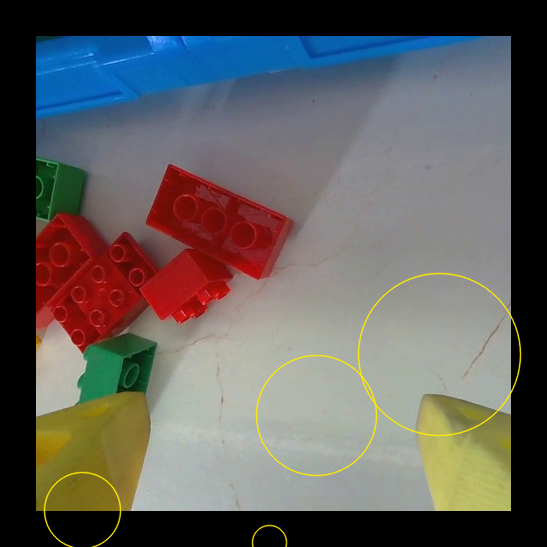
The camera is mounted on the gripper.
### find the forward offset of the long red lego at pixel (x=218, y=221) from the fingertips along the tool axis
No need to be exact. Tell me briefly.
Close to 11 centimetres.

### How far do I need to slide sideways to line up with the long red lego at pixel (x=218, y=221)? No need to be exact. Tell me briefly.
Looks like 3 centimetres left.

